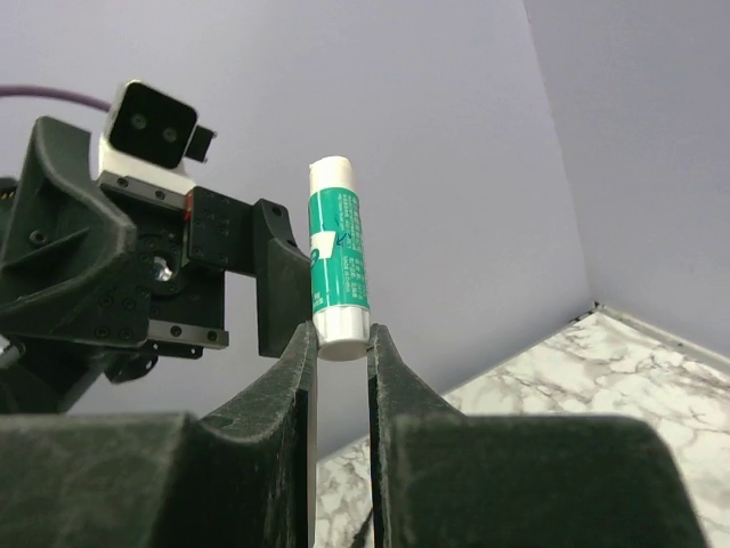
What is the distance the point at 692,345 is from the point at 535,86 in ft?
1.555

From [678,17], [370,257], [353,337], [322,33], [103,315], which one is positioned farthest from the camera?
[370,257]

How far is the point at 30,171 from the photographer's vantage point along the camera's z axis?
197 mm

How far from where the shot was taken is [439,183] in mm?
722

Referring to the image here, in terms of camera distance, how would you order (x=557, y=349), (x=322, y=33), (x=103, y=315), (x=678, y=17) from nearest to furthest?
1. (x=103, y=315)
2. (x=678, y=17)
3. (x=322, y=33)
4. (x=557, y=349)

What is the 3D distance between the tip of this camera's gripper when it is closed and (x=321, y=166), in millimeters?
65

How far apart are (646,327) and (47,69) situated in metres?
0.947

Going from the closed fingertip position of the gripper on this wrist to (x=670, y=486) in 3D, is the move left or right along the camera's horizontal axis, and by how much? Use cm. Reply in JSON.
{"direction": "right", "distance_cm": 2.6}

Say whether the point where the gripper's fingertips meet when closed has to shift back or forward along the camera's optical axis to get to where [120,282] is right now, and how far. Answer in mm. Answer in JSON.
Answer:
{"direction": "forward", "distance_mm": 64}

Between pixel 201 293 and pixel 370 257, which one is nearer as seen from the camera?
pixel 201 293

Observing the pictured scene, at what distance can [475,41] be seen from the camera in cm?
67.0

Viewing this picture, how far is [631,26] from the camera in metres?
0.543

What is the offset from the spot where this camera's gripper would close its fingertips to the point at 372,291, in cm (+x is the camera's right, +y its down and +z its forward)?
(1.2, 0.4, 59.3)

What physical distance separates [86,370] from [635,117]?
27.15 inches

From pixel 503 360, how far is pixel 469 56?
534 mm

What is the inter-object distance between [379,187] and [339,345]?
58.4 cm

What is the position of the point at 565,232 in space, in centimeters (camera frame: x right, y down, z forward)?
(36.2, -8.3, 82.0)

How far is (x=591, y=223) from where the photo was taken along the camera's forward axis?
786 mm

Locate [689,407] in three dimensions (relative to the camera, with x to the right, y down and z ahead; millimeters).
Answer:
(429, 173, 590)

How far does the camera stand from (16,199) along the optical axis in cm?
19.0

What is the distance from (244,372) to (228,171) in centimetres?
31.5

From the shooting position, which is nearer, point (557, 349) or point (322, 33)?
point (322, 33)

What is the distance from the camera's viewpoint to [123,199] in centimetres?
24.1

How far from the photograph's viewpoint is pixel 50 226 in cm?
19.4

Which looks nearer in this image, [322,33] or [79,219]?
[79,219]

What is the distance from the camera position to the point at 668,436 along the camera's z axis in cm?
56.3

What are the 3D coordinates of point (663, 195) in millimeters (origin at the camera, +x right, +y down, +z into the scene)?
(413, -114, 620)
